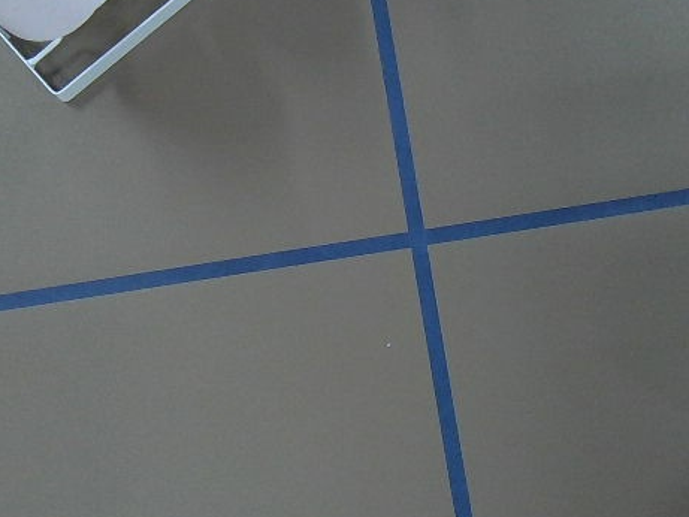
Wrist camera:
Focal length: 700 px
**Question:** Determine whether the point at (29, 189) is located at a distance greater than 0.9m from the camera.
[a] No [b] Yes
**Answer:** [a]

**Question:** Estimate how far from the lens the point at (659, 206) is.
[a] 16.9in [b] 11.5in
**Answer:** [a]

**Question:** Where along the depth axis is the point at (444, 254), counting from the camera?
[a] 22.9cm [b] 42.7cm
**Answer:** [b]

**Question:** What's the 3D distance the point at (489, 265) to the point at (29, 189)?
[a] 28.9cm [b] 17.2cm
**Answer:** [a]

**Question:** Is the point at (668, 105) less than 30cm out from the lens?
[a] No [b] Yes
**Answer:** [a]

